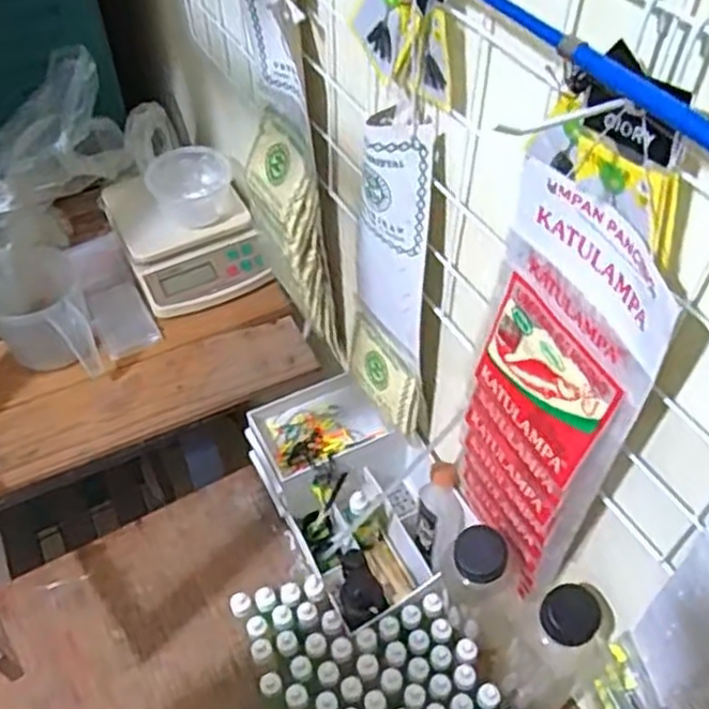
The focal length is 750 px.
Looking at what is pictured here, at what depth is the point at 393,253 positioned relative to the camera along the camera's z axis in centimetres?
55.6

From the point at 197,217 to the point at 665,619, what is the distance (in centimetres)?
65.7

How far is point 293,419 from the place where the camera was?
0.78 m

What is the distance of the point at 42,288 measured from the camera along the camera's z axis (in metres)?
0.85

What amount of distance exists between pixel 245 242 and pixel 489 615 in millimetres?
491

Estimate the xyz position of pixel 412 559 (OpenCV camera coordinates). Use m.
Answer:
(0.057, 0.199, 0.730)

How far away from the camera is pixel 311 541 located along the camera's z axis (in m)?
0.76

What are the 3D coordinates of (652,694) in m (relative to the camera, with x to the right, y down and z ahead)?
(0.195, 0.223, 0.492)

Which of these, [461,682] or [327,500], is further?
[327,500]

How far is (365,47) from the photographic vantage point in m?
0.49

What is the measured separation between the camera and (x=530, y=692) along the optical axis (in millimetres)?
624

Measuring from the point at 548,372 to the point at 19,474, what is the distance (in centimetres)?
54.4

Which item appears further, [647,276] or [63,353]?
[63,353]

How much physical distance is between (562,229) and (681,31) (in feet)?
0.36

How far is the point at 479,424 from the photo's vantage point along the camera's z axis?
21.50 inches

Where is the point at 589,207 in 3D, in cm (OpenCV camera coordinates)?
(11.5, -7.2, 36.7)

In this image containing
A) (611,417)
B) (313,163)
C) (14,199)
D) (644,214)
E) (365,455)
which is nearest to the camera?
(644,214)

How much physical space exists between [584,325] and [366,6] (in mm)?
239

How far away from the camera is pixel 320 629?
673 mm

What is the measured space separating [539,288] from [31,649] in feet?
1.92

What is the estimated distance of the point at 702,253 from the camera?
35.3cm

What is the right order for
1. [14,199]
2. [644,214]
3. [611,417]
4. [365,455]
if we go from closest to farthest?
[644,214]
[611,417]
[365,455]
[14,199]
